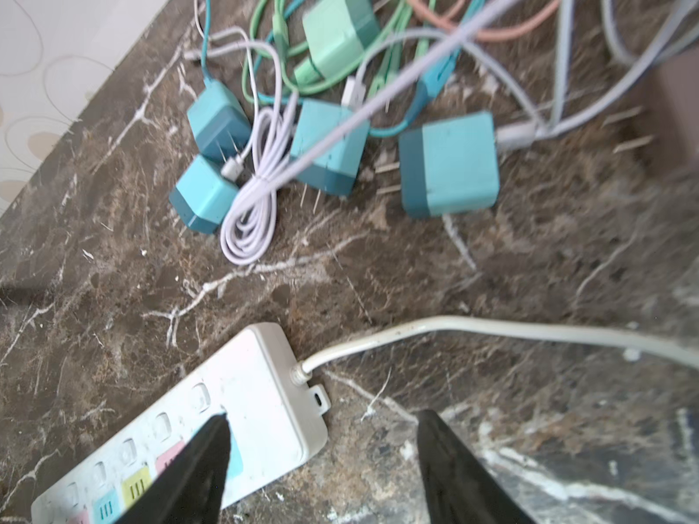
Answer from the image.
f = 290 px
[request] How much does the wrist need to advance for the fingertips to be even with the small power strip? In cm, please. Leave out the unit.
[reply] 7
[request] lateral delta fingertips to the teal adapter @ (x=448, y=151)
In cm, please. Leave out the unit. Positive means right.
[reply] 6
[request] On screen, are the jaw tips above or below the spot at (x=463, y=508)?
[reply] above
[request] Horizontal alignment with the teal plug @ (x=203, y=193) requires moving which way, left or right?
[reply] left
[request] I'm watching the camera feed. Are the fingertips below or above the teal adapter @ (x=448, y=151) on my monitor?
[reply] below
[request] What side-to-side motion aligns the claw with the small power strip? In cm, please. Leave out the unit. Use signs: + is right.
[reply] -5
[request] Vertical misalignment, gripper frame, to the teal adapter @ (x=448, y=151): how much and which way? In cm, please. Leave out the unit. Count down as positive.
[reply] -7
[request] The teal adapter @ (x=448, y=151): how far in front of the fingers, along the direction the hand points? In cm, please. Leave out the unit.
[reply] 9
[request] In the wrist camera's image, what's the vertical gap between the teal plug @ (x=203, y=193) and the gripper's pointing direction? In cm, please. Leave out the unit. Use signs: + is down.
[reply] -3
